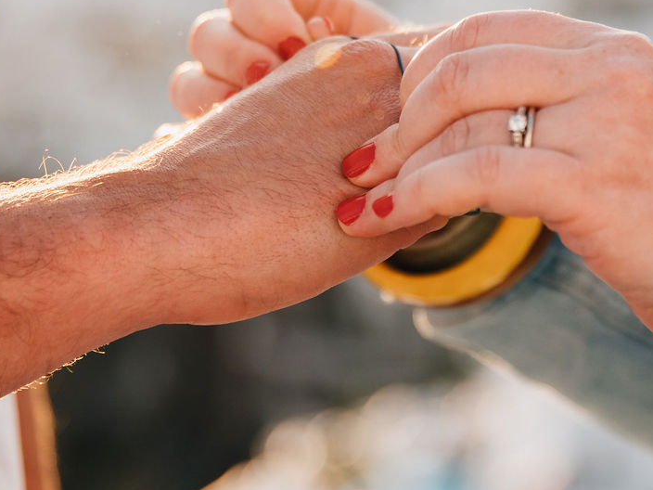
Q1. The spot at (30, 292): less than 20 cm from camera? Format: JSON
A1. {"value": false}

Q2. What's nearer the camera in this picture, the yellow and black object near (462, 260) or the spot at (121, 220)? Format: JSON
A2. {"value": "spot at (121, 220)"}

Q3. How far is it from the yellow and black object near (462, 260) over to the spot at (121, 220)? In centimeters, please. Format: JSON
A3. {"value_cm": 21.9}

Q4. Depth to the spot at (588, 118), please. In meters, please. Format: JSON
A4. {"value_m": 0.386}

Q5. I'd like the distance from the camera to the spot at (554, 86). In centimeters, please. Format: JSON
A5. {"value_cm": 39.2}

